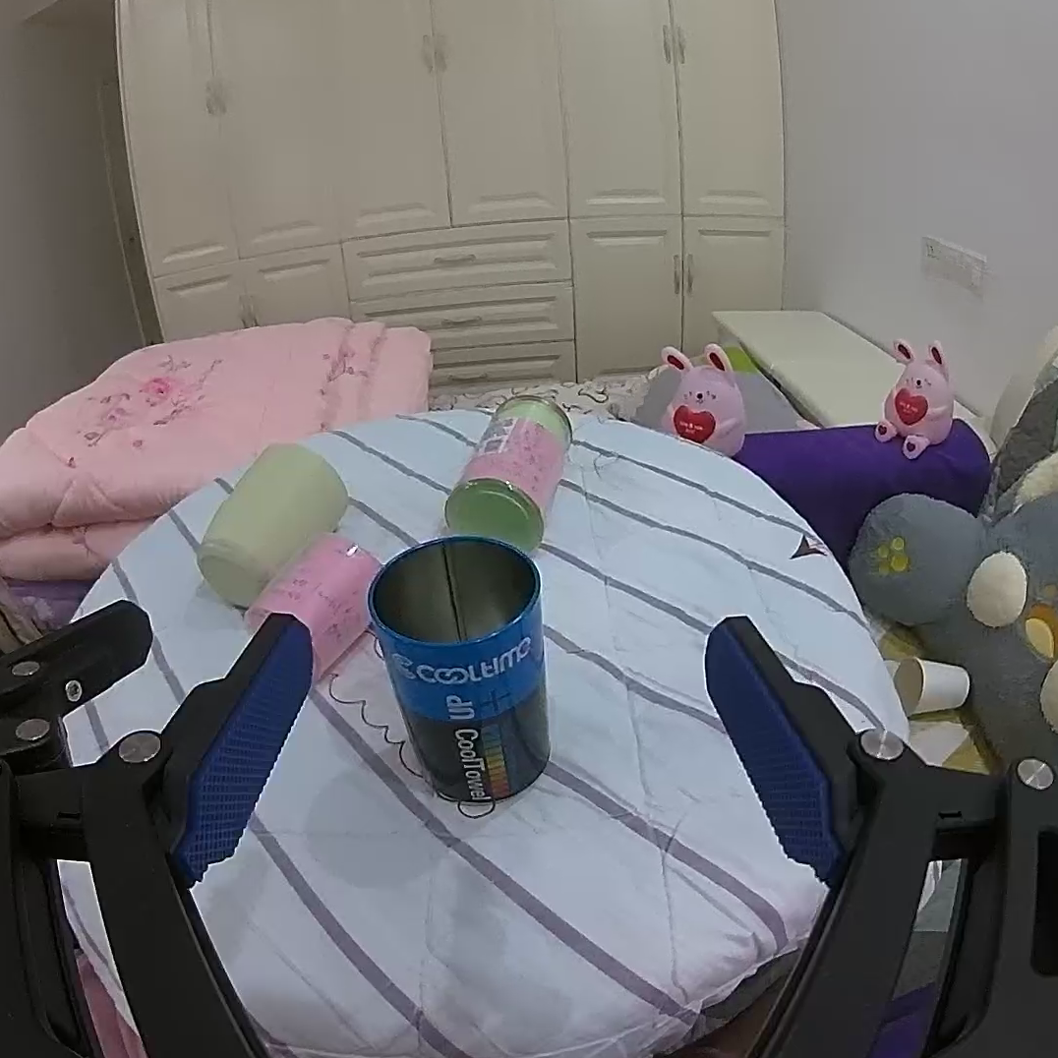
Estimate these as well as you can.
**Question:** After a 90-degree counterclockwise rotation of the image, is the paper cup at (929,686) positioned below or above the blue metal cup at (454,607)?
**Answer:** Above

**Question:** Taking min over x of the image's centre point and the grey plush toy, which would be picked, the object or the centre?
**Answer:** The centre

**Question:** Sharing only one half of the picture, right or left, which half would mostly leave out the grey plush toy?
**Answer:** Left

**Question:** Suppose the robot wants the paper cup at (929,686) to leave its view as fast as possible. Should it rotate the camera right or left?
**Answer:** Left

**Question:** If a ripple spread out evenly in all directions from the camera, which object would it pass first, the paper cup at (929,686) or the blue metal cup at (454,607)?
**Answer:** The blue metal cup

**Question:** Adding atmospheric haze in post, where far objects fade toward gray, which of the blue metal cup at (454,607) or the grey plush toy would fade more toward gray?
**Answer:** The grey plush toy

